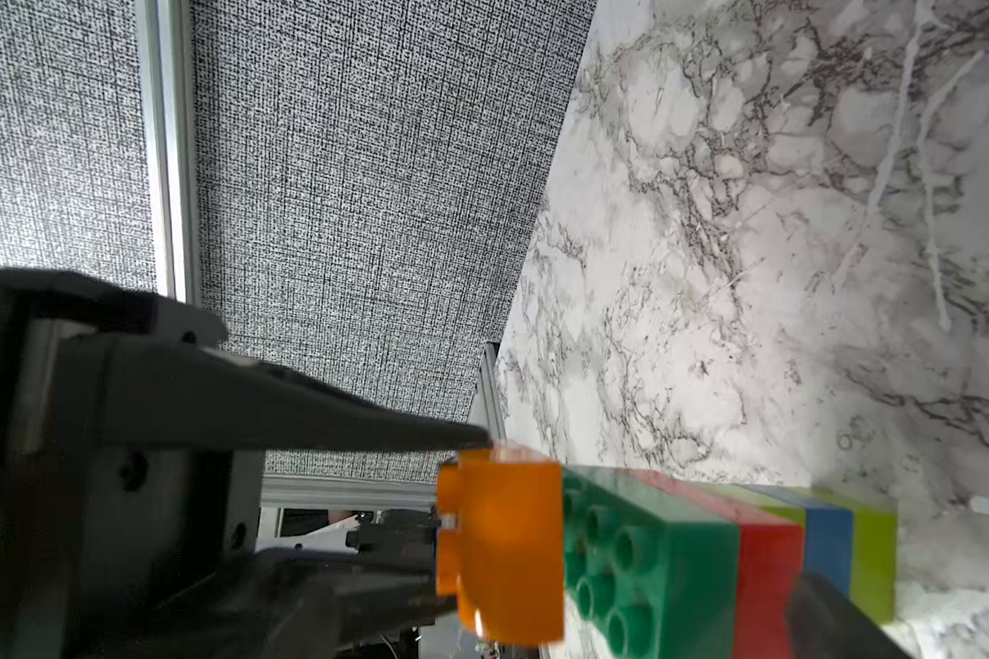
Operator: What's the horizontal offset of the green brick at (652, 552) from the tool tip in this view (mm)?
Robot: 20 mm to the right.
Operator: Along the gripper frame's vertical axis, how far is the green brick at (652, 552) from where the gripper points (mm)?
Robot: 5 mm up.
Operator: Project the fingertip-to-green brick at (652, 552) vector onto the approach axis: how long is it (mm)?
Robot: 10 mm.
